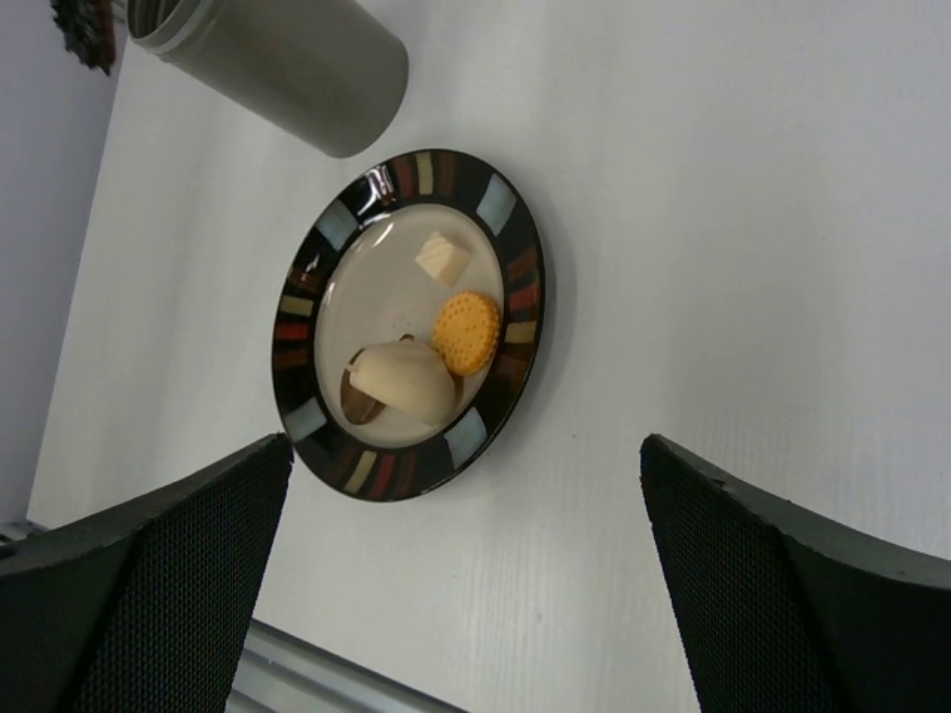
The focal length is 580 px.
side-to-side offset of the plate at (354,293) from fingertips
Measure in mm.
81 millimeters to the left
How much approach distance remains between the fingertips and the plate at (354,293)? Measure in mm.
220 millimeters
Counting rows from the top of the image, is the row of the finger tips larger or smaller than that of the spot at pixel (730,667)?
smaller
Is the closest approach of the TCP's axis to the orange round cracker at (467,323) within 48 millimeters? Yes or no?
no
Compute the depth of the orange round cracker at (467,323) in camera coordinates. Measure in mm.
331 millimeters
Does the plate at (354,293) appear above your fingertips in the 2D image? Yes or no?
yes
